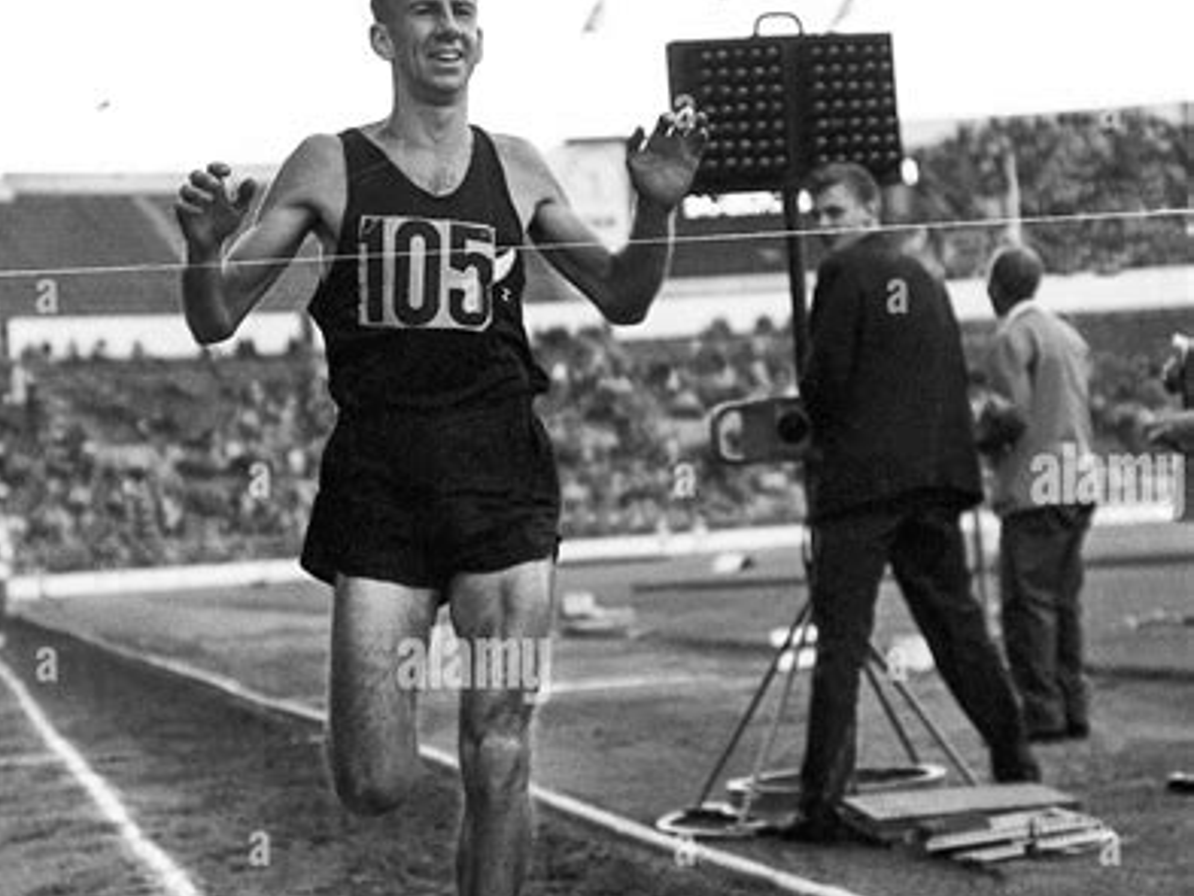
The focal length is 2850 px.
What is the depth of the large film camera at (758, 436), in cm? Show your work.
Opposite edges: (709, 431), (808, 431)
Actual size ~ 31.6 cm
Size in the image = 808 - 709 = 99 px
Depth = focal length * actual size / size in the image = 2850 * 31.6 / 99 = 909.7 cm
